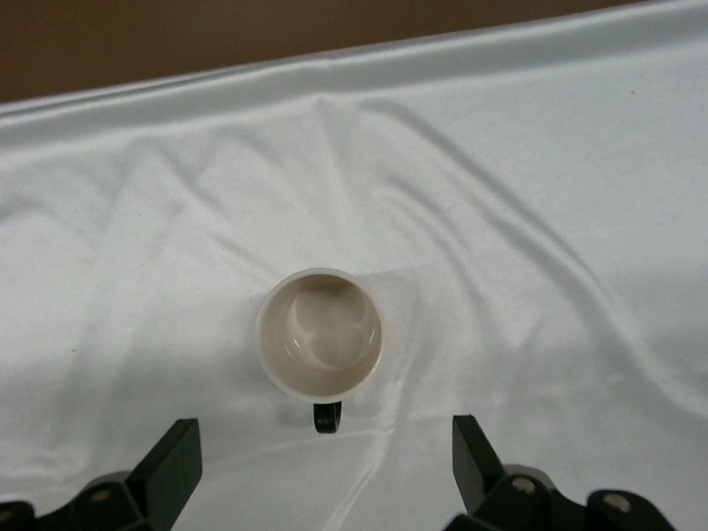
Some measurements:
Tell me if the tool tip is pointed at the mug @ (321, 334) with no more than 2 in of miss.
yes

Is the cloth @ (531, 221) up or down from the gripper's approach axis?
up

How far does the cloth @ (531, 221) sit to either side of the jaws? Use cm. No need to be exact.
right by 17 cm

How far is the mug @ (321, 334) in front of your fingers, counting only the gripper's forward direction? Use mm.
218 mm

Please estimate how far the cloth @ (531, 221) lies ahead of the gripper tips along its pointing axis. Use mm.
223 mm

